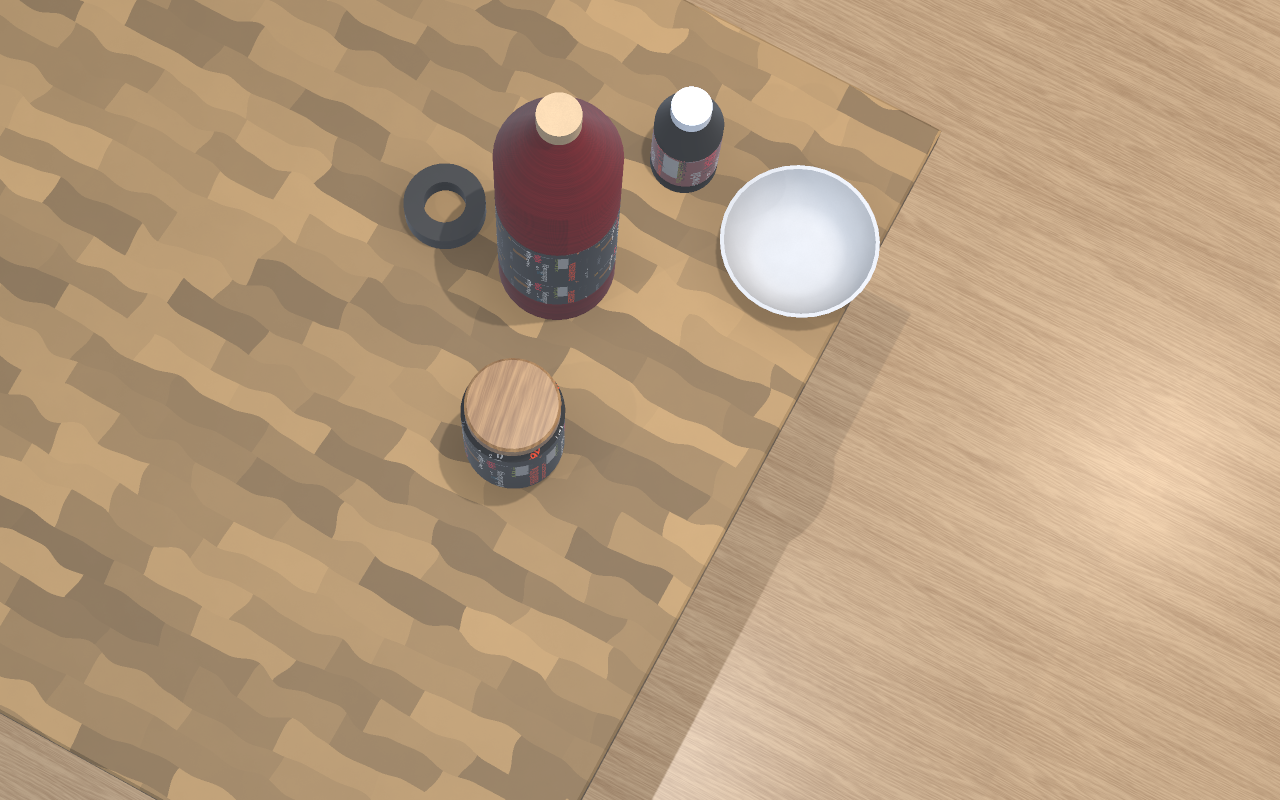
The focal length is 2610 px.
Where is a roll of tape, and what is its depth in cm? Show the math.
Location: (444, 182)
Endpoints: (444, 163), (444, 248)
Span in the image = 248 - 163 = 85 px
True span ~ 6.6 cm
Depth = focal length * true span / span in the image = 2610 * 6.6 / 85 = 202.7 cm
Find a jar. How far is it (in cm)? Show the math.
Location: (513, 423)
Endpoints: (461, 423), (564, 423)
Span in the image = 564 - 461 = 103 px
True span ~ 7.2 cm
Depth = focal length * true span / span in the image = 2610 * 7.2 / 103 = 182.4 cm
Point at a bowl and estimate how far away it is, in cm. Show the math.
Location: (799, 241)
Endpoints: (720, 241), (879, 241)
Span in the image = 879 - 720 = 159 px
True span ~ 11.9 cm
Depth = focal length * true span / span in the image = 2610 * 11.9 / 159 = 195.3 cm
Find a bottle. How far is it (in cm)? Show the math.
Location: (557, 205)
Endpoints: (495, 206), (619, 206)
Span in the image = 619 - 495 = 124 px
True span ~ 8.4 cm
Depth = focal length * true span / span in the image = 2610 * 8.4 / 124 = 176.8 cm
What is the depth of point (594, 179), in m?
1.717
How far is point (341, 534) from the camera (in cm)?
190.7
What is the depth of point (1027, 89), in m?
2.830
